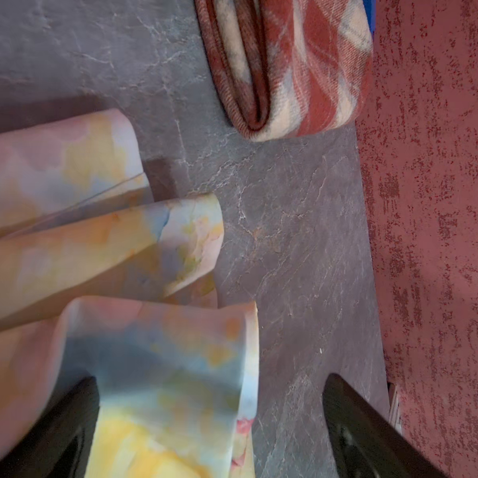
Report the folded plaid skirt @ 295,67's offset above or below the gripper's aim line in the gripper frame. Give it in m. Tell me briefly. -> Move 0.101 meters up.
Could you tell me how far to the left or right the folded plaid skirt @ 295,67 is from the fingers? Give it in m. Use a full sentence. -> The lateral shift required before the jaws line up with the folded plaid skirt @ 295,67 is 0.056 meters to the right.
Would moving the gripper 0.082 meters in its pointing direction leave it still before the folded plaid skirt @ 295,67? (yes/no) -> yes
